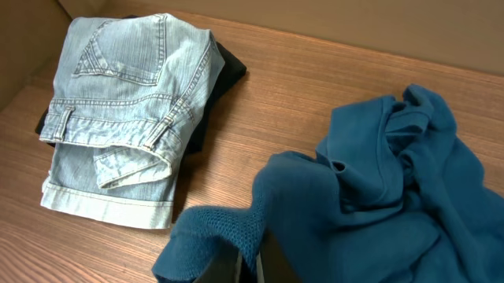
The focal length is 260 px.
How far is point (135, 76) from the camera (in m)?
0.36
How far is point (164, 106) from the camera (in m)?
0.34
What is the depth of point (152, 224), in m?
0.32
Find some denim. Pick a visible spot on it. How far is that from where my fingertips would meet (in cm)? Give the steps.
Where the fingertips would meet: pixel (249, 232), depth ≈ 9.5 cm
Denim: pixel (140, 65), depth ≈ 36.6 cm
Forward = object depth - fingertip depth = 36.6 - 9.5 = 27.1 cm
Right of the fingertips ≈ -16.0 cm
Down from the fingertips ≈ -14.4 cm
Distance = √(forward² + right² + down²) = √(27.1² + (-16.0)² + (-14.4)²) = 34.6 cm
